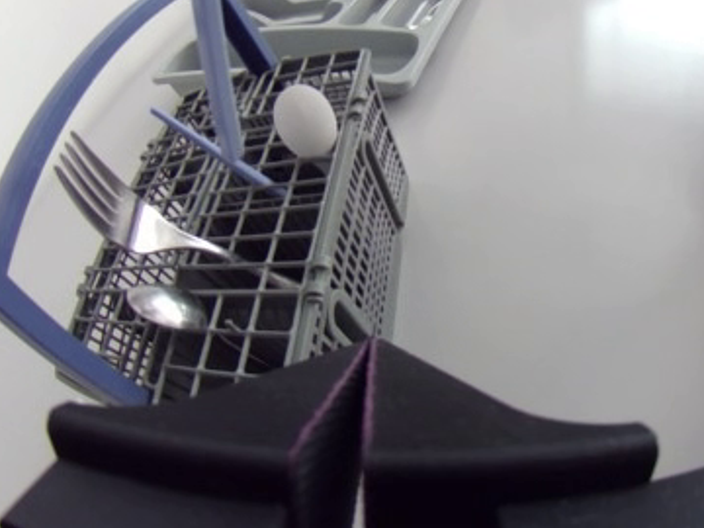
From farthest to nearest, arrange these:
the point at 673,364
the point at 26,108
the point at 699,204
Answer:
the point at 26,108 > the point at 699,204 > the point at 673,364

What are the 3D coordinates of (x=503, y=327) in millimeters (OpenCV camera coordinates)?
(91, 39, 255)

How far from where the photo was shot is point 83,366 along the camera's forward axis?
5.46 inches

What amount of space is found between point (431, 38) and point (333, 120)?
0.245 m

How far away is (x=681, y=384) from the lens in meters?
0.195

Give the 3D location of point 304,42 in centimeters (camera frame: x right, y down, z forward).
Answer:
(-5.9, -25.1, 45.8)

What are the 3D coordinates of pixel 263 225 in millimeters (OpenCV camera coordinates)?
(-42, -17, 204)

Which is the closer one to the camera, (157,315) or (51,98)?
(51,98)

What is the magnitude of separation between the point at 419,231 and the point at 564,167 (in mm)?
121

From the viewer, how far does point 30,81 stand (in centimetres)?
52.9

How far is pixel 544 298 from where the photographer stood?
0.836 feet

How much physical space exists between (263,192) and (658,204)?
260mm

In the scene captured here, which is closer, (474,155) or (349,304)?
(349,304)

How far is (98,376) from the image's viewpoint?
146 millimetres

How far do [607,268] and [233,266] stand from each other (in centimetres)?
22.1

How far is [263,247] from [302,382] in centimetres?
13.3

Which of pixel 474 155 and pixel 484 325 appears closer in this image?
pixel 484 325

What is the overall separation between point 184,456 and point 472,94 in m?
0.392

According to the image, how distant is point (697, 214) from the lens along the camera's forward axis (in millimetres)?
239

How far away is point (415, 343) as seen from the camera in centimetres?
27.1

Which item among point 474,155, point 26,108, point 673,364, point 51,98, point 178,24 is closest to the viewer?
point 51,98

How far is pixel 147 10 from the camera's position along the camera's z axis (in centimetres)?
15.0

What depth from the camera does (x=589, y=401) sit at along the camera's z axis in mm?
214
